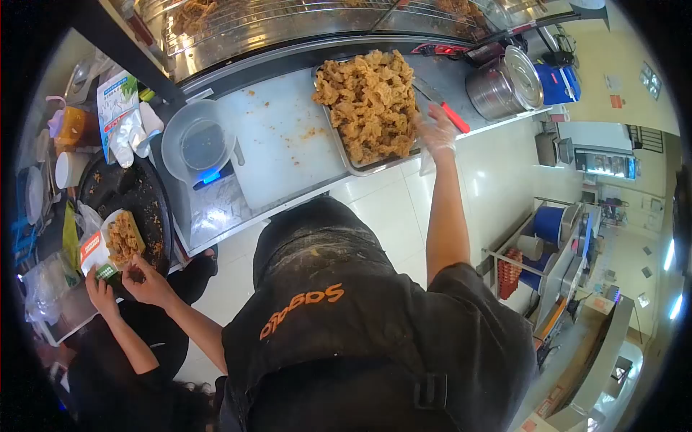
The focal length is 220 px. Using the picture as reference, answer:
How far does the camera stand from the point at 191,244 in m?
0.430

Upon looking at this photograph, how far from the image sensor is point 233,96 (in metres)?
0.400

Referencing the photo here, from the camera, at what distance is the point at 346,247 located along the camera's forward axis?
0.387 metres

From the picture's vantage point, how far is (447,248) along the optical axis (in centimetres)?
39.1

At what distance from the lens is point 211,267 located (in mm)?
1169

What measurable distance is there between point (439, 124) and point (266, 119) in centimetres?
37.9

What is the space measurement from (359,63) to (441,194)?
32.2cm

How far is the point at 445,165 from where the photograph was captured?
418 mm

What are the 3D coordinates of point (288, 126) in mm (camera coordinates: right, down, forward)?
(-143, -206, 451)

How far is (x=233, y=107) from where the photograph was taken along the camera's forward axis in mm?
403

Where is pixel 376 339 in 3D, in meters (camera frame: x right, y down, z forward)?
(0.018, 0.091, 0.150)

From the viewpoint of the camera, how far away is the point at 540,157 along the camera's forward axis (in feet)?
7.715

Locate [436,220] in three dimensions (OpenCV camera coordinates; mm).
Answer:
(164, 4, 415)

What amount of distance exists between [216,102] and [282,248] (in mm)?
364

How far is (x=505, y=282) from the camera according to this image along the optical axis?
192.2 centimetres
